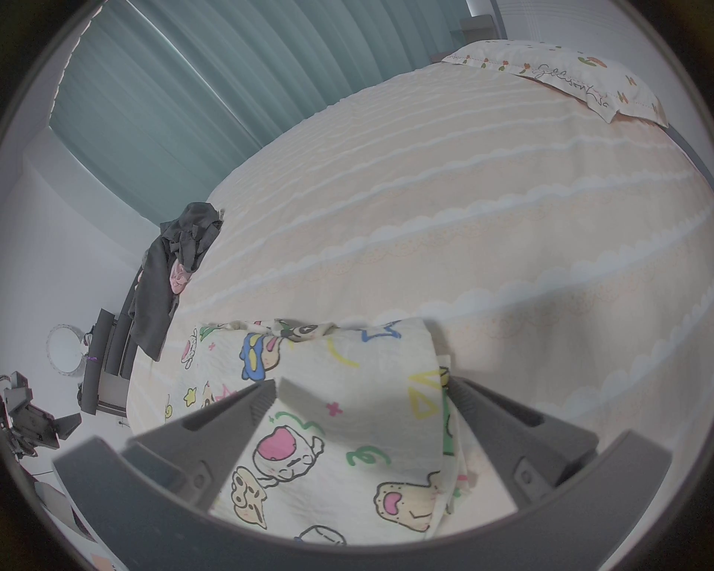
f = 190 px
How much more remote from the camera is the spot at pixel (440,238) than the spot at pixel (465,305)? Round it.
Answer: 1 inch
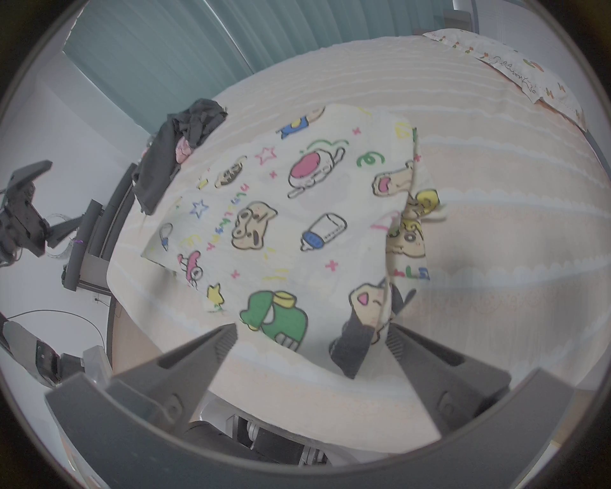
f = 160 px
How much more remote from the camera is the spot at pixel (184,243) than the spot at pixel (430,173)? Round it.
Answer: 1 inch
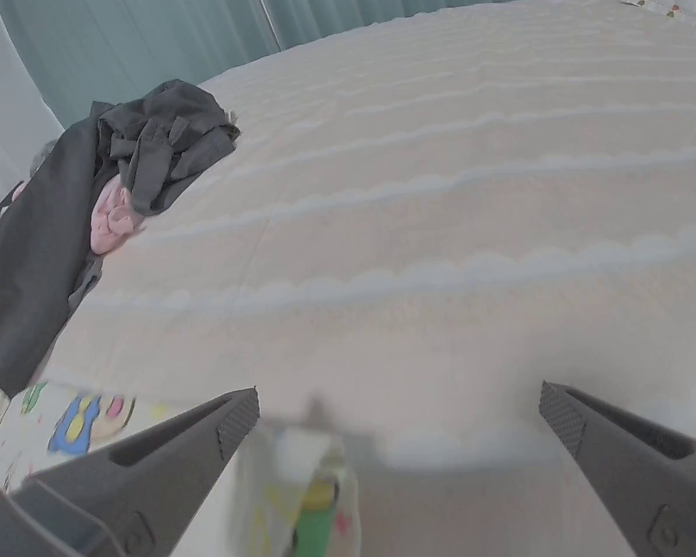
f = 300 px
How much more remote from the camera is the spot at pixel (158,92) than the spot at pixel (511,212)? Round it.
Answer: 10 inches
